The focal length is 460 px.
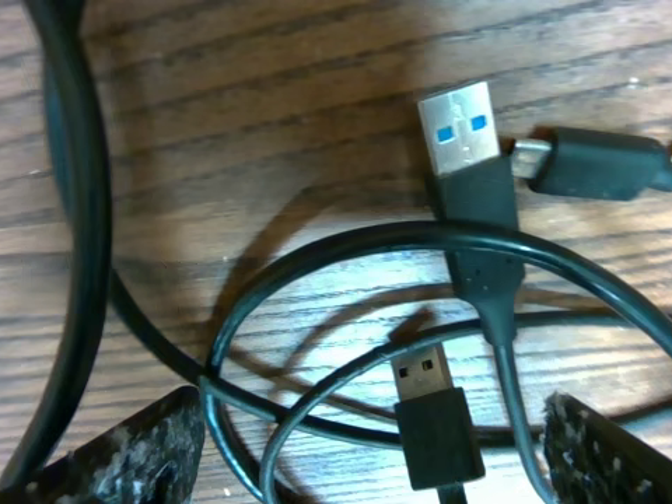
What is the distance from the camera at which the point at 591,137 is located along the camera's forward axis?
0.245 feet

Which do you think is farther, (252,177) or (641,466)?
(252,177)

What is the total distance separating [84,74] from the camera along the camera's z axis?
77 mm

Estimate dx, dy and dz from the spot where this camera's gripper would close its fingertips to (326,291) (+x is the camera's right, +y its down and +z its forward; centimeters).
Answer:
(-1.0, -2.5, 0.4)

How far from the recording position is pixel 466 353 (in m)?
0.106

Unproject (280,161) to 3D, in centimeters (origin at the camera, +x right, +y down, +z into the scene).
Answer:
(-1.0, -1.7, 8.5)

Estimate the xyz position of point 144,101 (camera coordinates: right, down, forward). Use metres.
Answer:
(-0.033, -0.026, 0.081)

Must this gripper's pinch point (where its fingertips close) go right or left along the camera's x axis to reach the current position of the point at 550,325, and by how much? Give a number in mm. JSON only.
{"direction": "right", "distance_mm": 41}

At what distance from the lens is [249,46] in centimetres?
7.7

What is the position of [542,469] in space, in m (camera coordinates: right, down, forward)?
(0.058, 0.061, 0.122)

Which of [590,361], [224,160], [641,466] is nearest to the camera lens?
[641,466]

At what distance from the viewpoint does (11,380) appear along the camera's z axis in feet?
0.366

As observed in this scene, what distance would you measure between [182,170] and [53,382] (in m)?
0.057

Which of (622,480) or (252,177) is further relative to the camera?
(252,177)

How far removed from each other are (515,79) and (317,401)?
0.253 feet

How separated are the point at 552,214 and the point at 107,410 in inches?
4.45

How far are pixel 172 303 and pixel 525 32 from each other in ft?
0.283

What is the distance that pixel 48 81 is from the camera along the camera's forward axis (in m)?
0.080

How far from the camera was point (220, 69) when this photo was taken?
7.8cm

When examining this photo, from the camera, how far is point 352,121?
8.2 cm

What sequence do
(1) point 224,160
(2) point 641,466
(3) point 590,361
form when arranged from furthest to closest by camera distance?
(3) point 590,361 → (1) point 224,160 → (2) point 641,466

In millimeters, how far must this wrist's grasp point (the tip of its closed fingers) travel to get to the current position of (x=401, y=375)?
10

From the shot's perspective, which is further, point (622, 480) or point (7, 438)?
point (7, 438)

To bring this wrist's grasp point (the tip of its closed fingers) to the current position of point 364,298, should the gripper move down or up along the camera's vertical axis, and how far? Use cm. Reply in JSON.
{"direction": "up", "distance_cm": 2.4}

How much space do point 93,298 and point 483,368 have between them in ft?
0.283

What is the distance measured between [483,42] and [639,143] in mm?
33

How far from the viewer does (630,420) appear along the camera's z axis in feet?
0.378
